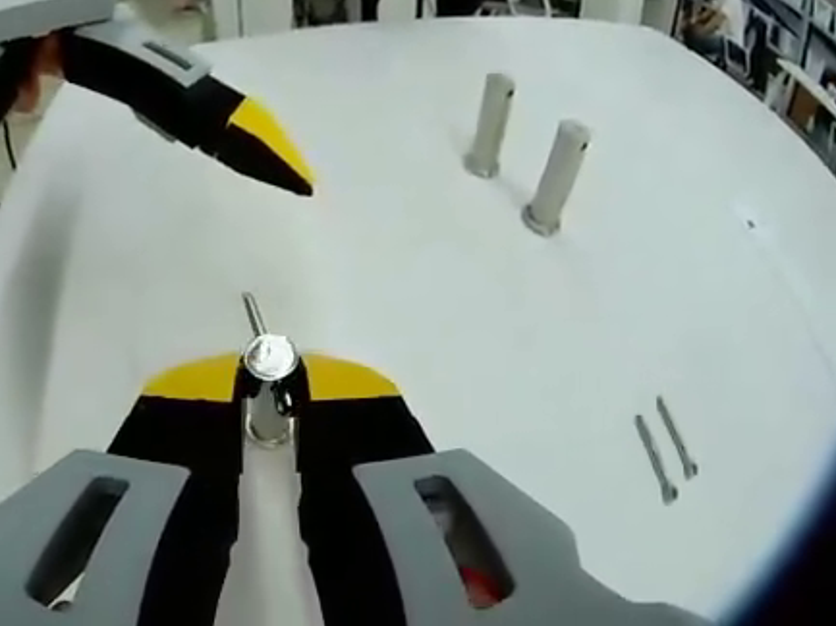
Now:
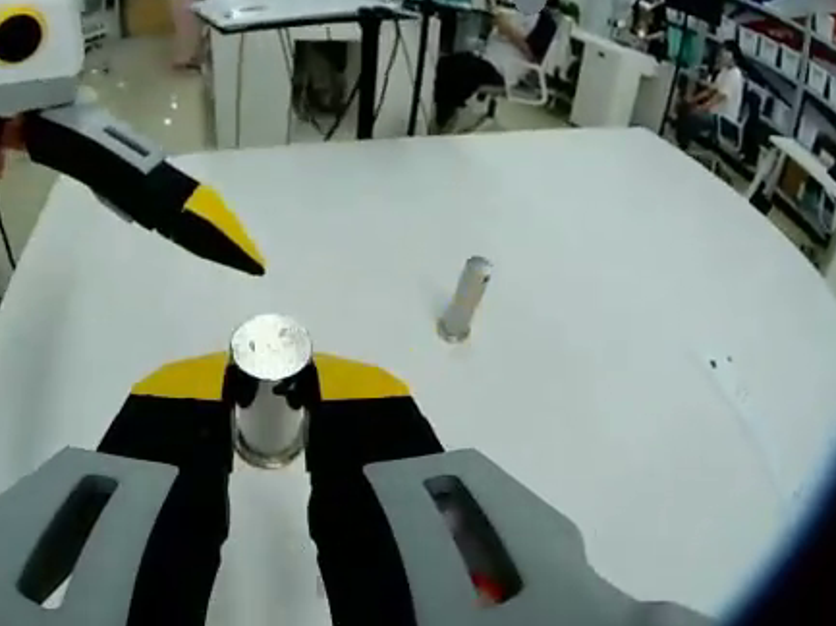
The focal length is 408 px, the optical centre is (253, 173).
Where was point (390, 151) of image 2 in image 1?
[399, 29]
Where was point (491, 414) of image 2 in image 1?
[546, 243]
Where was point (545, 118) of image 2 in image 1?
hidden
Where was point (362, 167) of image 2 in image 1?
[372, 41]
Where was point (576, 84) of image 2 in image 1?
[579, 2]
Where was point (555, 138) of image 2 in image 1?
[562, 24]
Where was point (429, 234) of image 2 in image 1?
[448, 89]
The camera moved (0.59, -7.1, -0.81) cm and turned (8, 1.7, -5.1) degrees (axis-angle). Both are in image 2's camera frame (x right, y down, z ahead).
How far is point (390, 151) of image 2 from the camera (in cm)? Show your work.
Match in image 1: (399, 29)
Lens distortion: too large to triangulate
Depth by eye ≈ 51.1 cm
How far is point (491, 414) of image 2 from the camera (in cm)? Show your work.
Match in image 1: (546, 243)
Lens distortion: too large to triangulate
Depth by eye ≈ 18.9 cm
